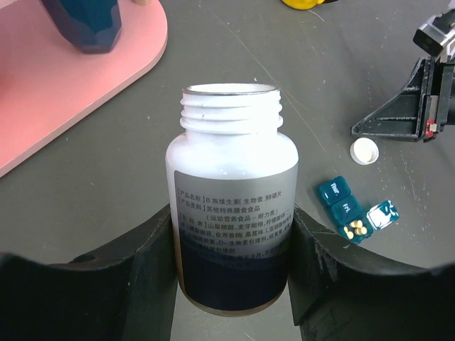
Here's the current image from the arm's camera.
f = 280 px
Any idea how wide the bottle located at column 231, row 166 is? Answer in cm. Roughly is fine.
5cm, roughly.
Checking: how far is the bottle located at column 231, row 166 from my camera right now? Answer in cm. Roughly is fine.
That's 9cm.
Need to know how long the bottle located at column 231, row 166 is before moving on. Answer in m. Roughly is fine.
It's about 0.09m long.
